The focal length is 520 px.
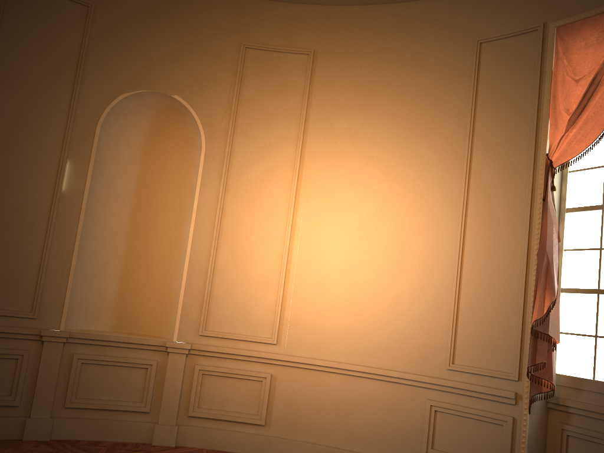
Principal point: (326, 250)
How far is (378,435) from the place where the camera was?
172 inches

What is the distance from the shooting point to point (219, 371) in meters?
4.68

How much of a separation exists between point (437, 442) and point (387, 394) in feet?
1.77

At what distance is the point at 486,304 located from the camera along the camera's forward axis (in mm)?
4096

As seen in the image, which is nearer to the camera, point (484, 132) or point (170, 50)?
point (484, 132)

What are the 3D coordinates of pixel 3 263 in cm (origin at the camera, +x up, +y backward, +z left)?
(-10, -425, 262)

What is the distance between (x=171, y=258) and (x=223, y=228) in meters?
0.65

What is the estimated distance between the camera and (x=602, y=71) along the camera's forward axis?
3.72m

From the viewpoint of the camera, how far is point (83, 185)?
15.0ft

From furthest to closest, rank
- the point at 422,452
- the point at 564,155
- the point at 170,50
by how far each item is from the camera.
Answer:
the point at 170,50, the point at 422,452, the point at 564,155

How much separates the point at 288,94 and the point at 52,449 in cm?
364

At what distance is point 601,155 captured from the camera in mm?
3903

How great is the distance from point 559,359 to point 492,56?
99.6 inches

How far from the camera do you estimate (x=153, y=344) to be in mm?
4611

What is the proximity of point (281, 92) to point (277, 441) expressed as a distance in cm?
322

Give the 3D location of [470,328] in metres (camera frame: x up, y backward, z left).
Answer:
(-0.61, -4.14, -1.14)

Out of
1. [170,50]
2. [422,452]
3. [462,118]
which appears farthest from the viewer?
[170,50]

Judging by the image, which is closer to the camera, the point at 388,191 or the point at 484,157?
the point at 484,157

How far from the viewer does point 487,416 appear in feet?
12.9

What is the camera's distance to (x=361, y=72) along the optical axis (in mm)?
4931

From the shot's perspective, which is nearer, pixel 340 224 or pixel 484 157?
pixel 484 157

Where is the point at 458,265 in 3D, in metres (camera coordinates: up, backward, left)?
(-0.12, -4.26, -1.08)

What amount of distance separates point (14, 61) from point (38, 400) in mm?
2807
